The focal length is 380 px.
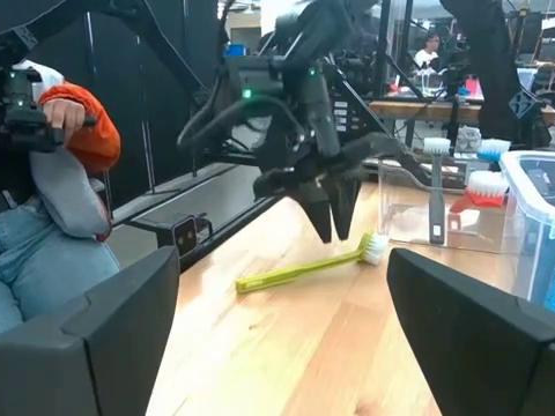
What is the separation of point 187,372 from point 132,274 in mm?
262

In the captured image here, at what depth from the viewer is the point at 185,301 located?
40.2 cm

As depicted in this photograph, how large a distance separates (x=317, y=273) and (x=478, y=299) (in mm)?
388

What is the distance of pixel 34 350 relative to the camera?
0.045 m

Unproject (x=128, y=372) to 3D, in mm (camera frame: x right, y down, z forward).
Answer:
(-30, 33, 73)

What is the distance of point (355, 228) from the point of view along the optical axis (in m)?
0.575

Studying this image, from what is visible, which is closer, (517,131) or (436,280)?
(436,280)

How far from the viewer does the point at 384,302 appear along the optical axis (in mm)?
402

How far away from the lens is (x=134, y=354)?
0.245 ft

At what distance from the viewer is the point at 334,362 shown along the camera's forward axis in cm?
32.5

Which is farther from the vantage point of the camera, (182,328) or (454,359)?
(182,328)

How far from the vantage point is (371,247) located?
0.478 meters

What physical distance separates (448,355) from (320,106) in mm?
352

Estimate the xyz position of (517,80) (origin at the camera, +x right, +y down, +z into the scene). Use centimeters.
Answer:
(38.1, -20.4, 62.3)

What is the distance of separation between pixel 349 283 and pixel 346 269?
30mm

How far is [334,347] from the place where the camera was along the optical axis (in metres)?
0.341

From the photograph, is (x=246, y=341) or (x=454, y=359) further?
(x=246, y=341)

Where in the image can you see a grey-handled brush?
(436, 186)
